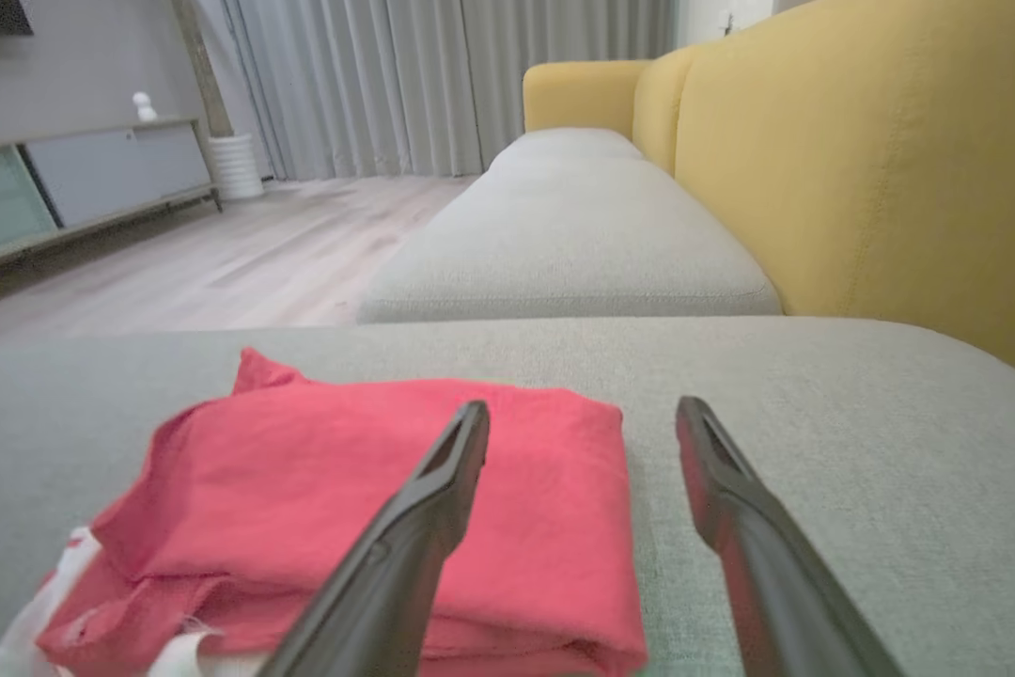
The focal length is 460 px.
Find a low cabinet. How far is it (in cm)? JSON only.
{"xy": [86, 179], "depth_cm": 176.7}
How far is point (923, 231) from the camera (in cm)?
46.1
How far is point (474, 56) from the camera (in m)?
3.040
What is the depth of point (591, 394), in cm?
28.6
